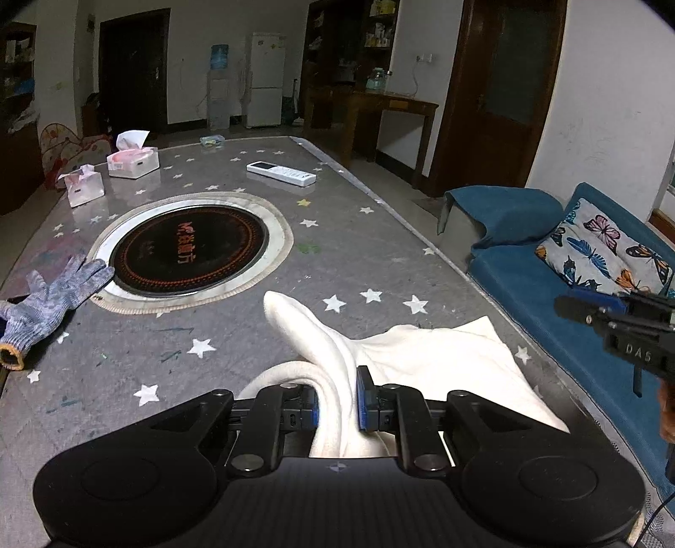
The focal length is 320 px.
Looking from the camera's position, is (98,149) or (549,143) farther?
(98,149)

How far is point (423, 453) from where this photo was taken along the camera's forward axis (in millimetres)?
65

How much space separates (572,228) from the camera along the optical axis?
3.751 feet

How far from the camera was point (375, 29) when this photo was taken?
2.435 meters

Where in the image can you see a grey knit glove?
[55,295]

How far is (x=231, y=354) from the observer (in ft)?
0.880

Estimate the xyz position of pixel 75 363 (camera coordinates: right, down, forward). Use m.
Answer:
(-0.262, 0.067, 0.223)

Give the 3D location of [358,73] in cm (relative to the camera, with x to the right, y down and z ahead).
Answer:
(20.8, -248.3, 284.2)

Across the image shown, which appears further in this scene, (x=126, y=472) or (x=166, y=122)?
(x=166, y=122)

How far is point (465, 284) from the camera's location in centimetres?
39.4

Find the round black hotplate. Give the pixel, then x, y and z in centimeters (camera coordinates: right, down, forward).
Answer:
(190, 252), at (-20.2, -5.9, 38.7)

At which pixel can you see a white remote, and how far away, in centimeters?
(280, 173), 58.9 centimeters

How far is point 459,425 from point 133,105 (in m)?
5.072

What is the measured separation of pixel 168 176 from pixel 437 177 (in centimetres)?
217.6

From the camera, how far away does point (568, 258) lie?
3.523ft

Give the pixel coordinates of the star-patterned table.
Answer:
[346,235]

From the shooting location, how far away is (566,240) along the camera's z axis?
1125 millimetres

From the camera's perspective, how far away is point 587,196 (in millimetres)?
1142

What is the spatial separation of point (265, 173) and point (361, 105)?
165.9cm

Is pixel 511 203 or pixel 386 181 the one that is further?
pixel 386 181

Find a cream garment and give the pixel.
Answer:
(426, 366)

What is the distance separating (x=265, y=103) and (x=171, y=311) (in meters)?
4.455
